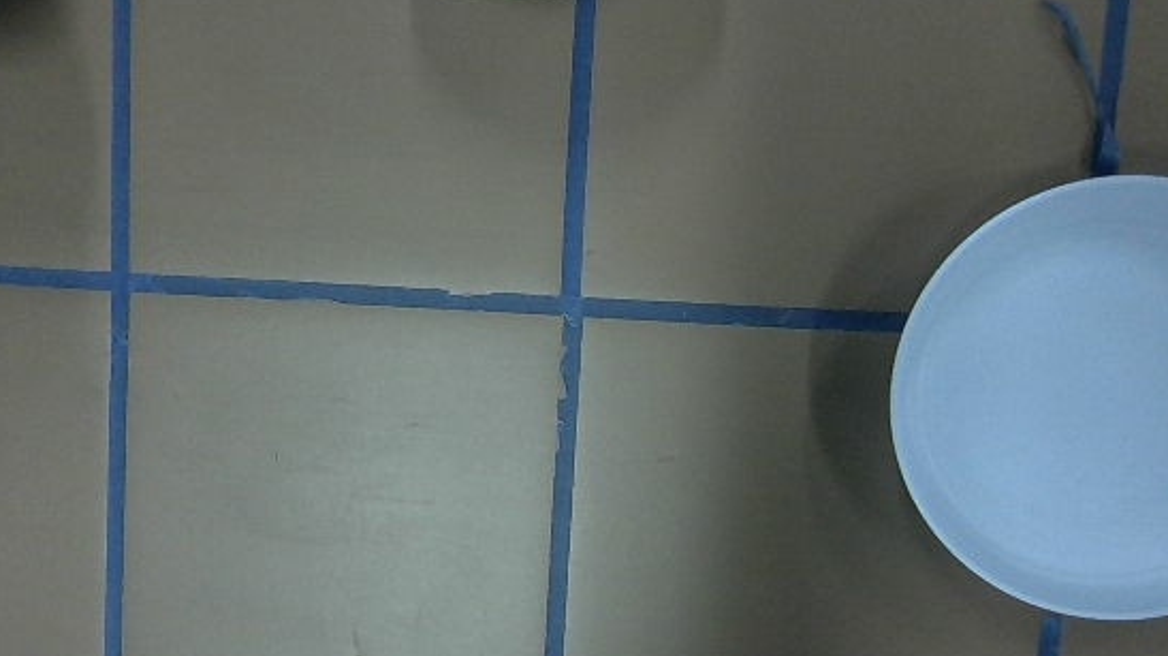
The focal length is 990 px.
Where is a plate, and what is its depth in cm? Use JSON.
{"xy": [1058, 389], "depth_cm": 46.8}
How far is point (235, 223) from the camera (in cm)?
51.1
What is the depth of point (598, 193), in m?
0.49
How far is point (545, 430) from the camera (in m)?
0.50
